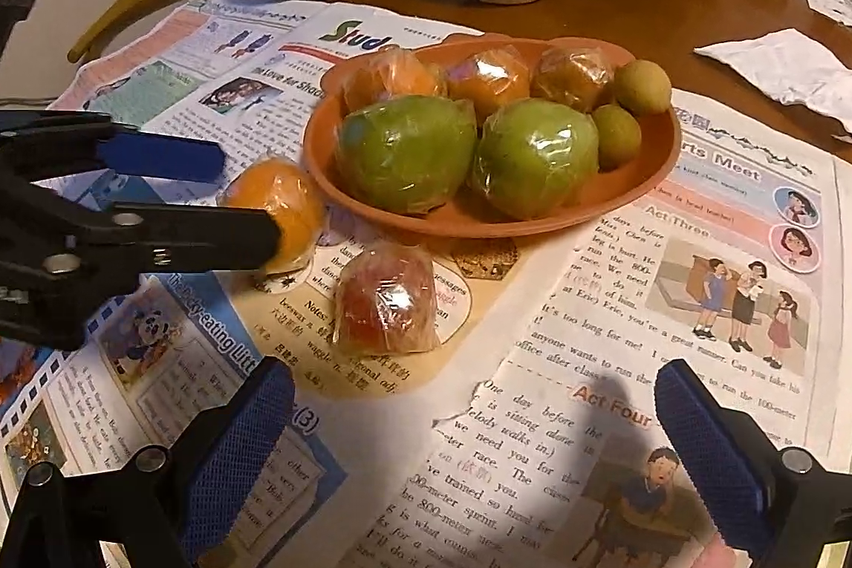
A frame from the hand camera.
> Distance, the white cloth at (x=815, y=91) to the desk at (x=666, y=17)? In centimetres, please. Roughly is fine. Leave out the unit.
14
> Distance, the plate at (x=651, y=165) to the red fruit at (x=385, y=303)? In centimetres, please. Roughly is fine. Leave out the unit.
11
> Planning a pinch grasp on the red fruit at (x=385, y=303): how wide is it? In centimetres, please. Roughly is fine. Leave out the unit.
3
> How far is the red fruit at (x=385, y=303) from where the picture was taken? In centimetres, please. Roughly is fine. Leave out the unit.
13
